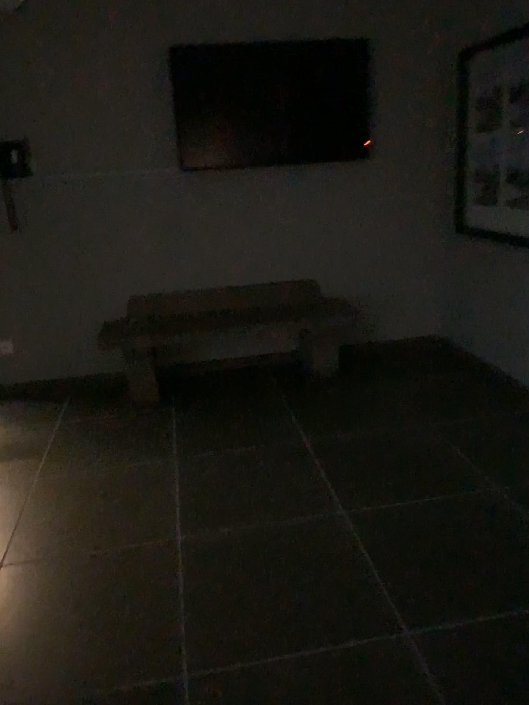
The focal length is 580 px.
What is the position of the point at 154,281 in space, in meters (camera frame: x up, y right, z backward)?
(0.44, -0.75, -4.04)

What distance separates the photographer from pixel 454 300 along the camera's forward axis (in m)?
4.23

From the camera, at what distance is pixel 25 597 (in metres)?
2.09

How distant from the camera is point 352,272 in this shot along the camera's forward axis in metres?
4.26

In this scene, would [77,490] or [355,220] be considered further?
[355,220]

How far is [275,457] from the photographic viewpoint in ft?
9.66

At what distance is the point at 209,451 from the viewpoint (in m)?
3.05

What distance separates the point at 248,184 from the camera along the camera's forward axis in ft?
13.0

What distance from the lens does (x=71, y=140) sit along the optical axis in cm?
371

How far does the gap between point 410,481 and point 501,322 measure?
1467 millimetres

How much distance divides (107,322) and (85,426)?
885 millimetres

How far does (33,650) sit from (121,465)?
1174 millimetres

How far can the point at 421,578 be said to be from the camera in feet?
6.66

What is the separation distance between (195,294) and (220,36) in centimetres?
164

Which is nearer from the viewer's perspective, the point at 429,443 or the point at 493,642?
the point at 493,642

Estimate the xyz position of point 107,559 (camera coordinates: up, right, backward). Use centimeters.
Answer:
(-83, -60, -225)

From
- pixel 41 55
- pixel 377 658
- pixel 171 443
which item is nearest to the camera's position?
pixel 377 658

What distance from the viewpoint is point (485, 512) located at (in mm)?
2373

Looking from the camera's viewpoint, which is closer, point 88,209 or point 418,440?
point 418,440

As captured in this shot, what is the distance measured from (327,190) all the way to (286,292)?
77cm

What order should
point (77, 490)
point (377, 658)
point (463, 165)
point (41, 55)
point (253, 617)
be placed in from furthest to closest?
point (463, 165)
point (41, 55)
point (77, 490)
point (253, 617)
point (377, 658)

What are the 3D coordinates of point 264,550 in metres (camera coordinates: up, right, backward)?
(-0.79, 0.00, -2.24)

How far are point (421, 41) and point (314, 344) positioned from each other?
212 centimetres
